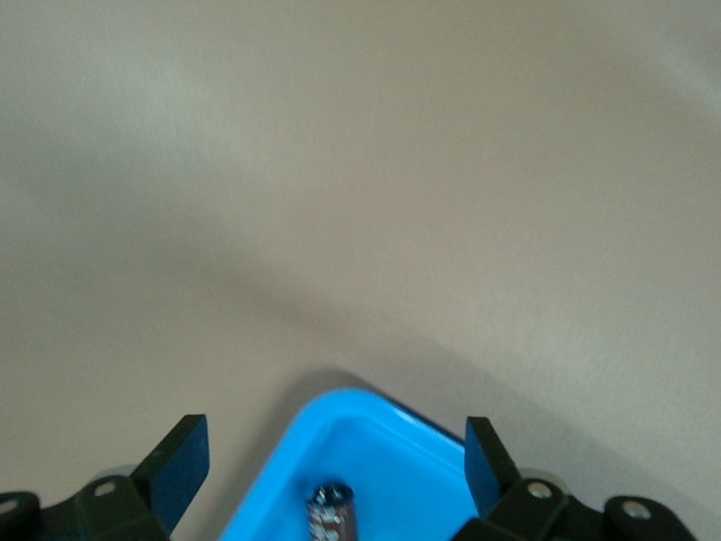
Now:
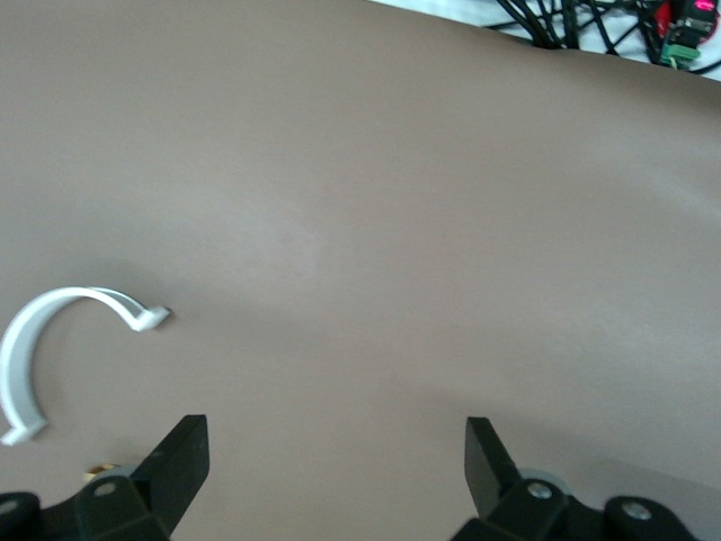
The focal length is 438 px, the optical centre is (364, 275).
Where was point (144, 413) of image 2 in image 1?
out of view
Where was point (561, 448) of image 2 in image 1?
[327, 280]
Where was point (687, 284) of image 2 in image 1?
[556, 112]
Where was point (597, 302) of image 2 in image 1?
[436, 99]
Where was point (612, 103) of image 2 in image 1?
out of view
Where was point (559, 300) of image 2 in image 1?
[387, 80]
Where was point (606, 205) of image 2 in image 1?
out of view
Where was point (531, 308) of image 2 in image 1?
[346, 79]
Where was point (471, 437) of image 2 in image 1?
on the gripper
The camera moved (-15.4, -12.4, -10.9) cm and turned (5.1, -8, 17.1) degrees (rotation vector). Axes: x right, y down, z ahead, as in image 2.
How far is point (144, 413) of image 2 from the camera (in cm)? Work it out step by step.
In image 1: out of view, so can't triangulate
Estimated depth ≈ 42.9 cm
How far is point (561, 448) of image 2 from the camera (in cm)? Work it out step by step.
In image 1: (327, 280)
Lens distortion: small
Without the rotation = (327, 280) rotated by (-5.1, 8, -17.1) degrees = (396, 320)
Disparity in x = 396 - 561 = -165 px
Pixels from centre = 396 - 364 = 32 px
Depth = (focal length × move right - pixels from centre × move ahead) / disparity = (438 × (-15.4) - 32 × (-10.9)) / (-165) = (-6745.2 - (-348.8)) / (-165) = -6396.4 / (-165) = 38.8 cm
